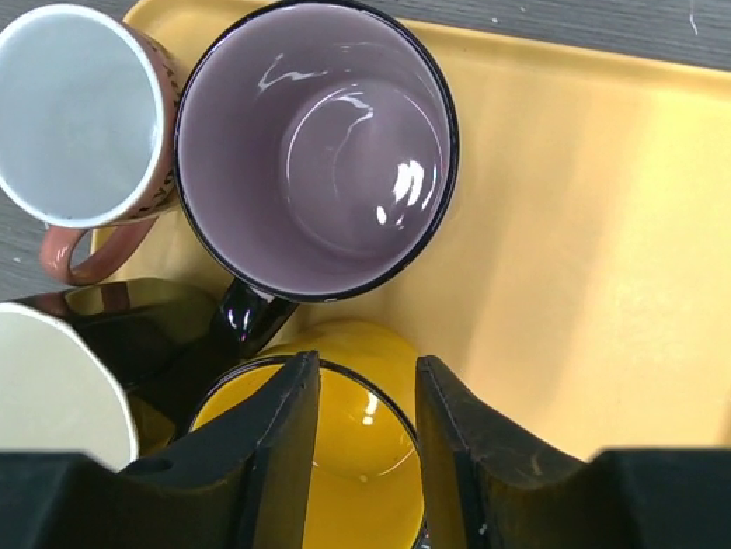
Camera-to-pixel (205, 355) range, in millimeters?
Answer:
218
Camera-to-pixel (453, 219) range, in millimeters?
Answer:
244
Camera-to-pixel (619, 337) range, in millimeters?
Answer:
235
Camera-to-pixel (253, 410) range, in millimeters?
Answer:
100
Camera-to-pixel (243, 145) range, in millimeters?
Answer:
203
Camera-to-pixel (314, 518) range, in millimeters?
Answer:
222
